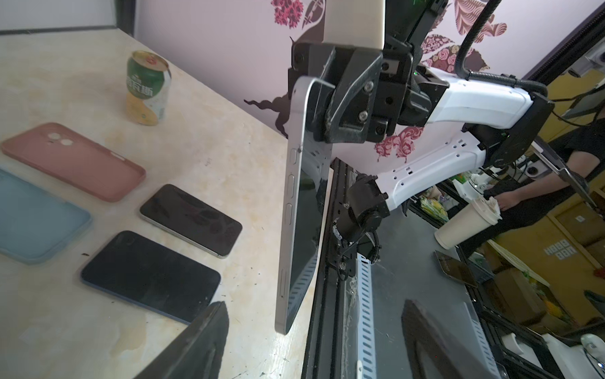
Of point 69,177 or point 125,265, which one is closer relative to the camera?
point 125,265

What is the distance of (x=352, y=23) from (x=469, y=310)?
0.76 meters

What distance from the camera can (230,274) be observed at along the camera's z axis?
36.4 cm

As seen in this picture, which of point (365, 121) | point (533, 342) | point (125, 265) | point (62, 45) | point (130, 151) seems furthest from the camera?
point (533, 342)

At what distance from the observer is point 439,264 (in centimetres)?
70.0

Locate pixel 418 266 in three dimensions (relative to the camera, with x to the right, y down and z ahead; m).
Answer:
(0.332, 0.204, 0.637)

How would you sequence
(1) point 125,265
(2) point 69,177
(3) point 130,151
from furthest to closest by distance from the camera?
(3) point 130,151, (2) point 69,177, (1) point 125,265

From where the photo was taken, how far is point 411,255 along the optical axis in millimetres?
651

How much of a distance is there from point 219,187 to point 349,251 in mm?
310

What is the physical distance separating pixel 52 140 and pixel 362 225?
1.723ft

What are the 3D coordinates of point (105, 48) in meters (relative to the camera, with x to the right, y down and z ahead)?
(-0.472, -0.315, 0.562)

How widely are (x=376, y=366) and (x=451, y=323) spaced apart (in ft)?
0.98

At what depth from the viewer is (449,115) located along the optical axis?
316 mm

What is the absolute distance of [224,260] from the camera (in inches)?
14.69

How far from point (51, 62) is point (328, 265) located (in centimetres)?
65.3

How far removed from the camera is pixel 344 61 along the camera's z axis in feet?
0.57

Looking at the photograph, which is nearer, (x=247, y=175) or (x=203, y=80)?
(x=247, y=175)

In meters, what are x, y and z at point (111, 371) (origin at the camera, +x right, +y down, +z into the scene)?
(-0.194, 0.172, 0.243)

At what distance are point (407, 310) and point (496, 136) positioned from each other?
0.43 metres

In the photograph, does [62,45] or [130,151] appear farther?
[62,45]

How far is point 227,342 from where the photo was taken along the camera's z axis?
0.31 meters

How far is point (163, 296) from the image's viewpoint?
29.9 cm

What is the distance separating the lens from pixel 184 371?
68 mm
